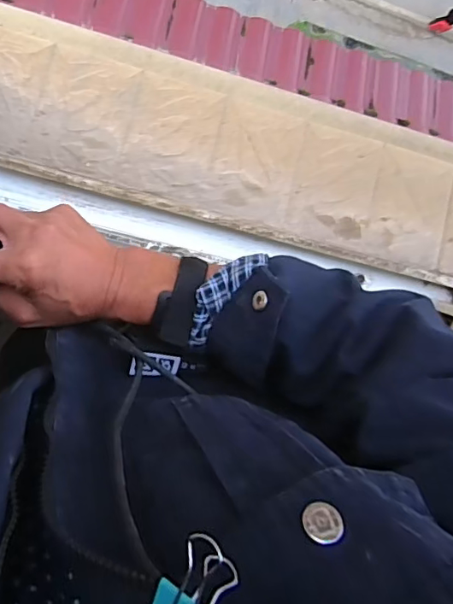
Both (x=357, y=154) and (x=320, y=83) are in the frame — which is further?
(x=320, y=83)

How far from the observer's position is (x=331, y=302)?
0.38m

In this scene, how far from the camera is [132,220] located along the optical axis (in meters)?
0.52

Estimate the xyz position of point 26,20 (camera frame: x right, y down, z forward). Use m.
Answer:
(-0.223, -0.312, 0.492)

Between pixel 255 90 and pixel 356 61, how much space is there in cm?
89.6

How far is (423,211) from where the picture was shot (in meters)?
0.62

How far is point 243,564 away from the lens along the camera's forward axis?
0.23 metres

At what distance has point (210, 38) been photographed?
1197 mm

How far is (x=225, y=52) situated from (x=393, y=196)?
814mm

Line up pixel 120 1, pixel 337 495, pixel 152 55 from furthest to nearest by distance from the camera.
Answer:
pixel 120 1, pixel 152 55, pixel 337 495

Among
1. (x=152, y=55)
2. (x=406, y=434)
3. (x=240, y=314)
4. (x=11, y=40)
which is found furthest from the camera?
(x=152, y=55)

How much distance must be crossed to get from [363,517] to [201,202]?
376mm

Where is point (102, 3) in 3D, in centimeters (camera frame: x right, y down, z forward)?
(-29.9, -73.2, 110.1)

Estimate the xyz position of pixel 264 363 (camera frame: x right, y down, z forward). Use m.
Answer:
(0.025, 0.039, 0.377)

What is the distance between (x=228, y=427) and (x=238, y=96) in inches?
15.58

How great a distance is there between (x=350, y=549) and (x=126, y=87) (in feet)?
1.49

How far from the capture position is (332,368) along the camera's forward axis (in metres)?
0.37

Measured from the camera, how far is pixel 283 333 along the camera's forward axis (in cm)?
36.1

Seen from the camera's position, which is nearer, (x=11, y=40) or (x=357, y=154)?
(x=11, y=40)

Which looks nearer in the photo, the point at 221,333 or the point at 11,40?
the point at 221,333

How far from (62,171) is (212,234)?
0.573ft

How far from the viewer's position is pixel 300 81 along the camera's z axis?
4.145 feet

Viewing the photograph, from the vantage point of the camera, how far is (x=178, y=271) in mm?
395
